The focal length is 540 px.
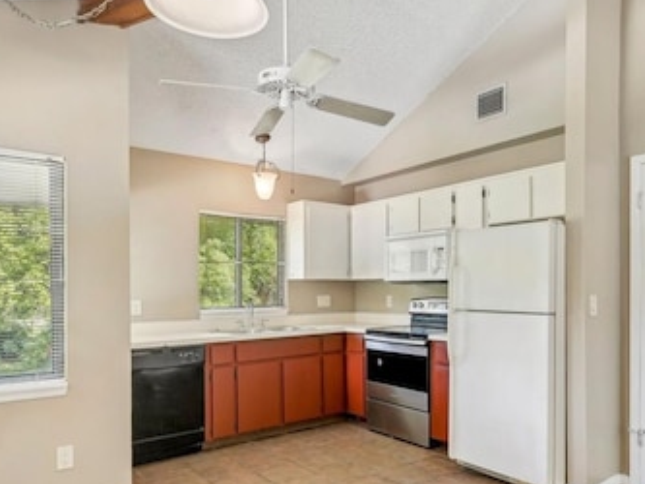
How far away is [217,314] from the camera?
5.22 m

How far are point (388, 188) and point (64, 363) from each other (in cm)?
363

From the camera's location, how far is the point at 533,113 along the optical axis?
416cm

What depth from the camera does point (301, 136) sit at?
5284 mm

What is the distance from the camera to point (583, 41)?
3.17m

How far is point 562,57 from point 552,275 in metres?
1.81

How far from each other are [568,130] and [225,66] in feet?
8.27

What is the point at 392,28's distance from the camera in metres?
4.21

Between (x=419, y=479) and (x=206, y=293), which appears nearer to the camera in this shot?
(x=419, y=479)

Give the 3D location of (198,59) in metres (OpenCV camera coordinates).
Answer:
(-0.89, -1.33, 4.16)

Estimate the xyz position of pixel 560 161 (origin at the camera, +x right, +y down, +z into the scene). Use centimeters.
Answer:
(183, -61, 404)

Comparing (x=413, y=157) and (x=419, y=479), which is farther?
(x=413, y=157)

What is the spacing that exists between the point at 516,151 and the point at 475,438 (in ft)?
7.84

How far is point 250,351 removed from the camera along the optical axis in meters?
4.50

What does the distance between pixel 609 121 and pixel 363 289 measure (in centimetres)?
323

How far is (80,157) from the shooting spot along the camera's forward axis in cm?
322

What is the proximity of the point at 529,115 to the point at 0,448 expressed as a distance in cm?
412

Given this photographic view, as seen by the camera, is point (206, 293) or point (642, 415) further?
point (206, 293)

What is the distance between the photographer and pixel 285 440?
4416 mm

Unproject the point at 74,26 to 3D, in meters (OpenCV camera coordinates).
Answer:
(-1.37, -1.19, 3.24)

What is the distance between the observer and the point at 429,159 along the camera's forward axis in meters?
5.05
